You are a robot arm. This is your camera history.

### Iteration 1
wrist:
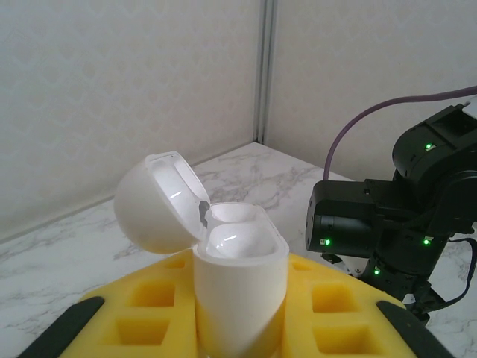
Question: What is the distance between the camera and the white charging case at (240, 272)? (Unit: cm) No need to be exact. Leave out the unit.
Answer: 5

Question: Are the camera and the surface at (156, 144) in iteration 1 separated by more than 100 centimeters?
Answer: no


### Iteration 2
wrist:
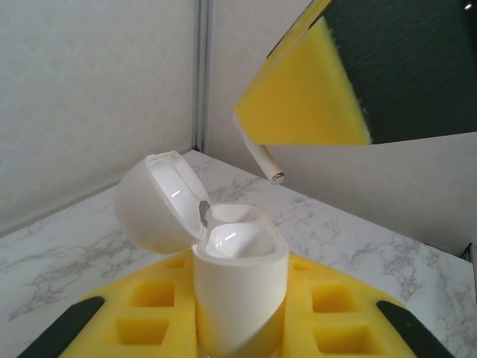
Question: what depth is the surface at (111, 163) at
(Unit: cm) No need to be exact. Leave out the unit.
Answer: 68

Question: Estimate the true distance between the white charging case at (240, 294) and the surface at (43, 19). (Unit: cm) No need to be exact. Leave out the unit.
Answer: 58

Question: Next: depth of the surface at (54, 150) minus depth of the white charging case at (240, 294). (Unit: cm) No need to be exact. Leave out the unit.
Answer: 50


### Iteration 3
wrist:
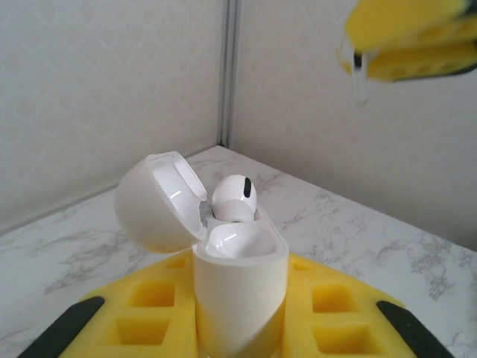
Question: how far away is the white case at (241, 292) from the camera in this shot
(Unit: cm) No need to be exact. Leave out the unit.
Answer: 5

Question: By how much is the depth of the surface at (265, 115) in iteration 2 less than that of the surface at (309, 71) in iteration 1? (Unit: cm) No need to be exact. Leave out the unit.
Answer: 71

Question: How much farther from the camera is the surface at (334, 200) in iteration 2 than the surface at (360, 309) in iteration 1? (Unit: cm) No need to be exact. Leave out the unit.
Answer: 68

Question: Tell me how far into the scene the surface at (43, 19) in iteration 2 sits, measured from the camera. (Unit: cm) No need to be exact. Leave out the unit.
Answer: 46

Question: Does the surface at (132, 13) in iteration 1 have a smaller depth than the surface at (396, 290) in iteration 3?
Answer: no

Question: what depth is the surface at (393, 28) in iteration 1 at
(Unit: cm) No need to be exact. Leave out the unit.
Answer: 63

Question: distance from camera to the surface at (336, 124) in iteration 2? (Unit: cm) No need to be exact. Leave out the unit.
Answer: 8

